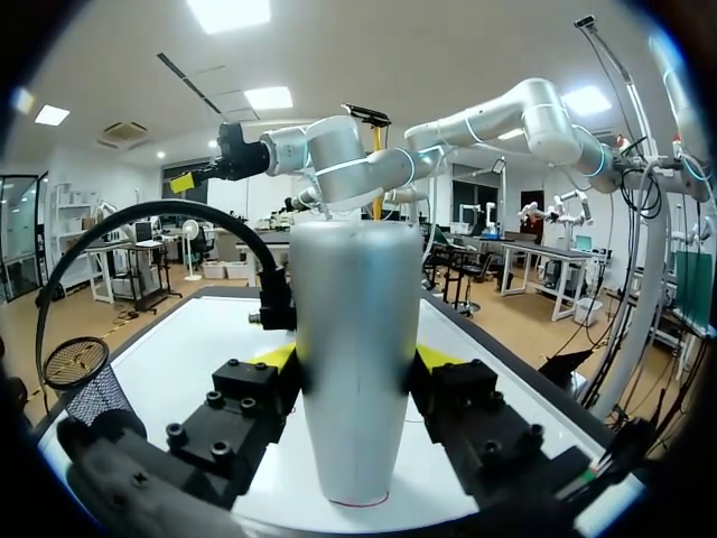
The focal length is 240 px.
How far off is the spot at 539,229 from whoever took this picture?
4752 mm
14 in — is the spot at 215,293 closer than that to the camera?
no
